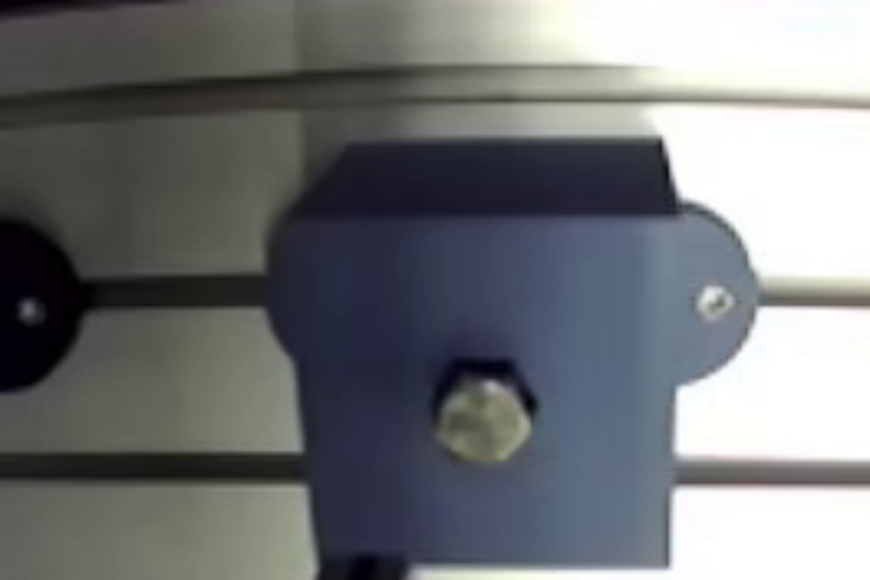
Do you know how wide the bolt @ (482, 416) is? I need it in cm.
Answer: About 2 centimetres.
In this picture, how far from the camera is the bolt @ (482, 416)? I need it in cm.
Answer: About 24 centimetres.
